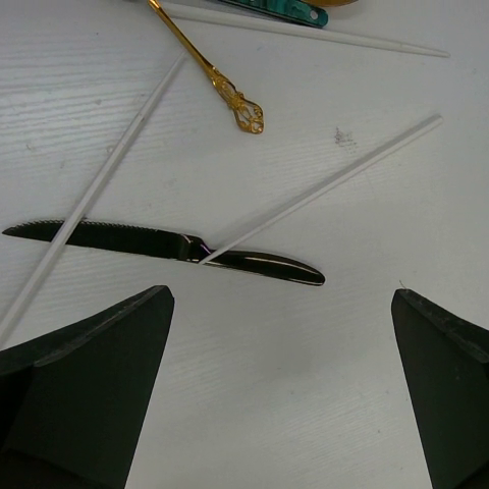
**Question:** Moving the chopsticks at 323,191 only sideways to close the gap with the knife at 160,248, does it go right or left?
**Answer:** Left

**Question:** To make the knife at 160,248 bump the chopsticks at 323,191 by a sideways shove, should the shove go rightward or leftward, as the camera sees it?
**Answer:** Rightward

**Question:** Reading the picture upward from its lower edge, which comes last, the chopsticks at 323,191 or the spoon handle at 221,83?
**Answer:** The spoon handle

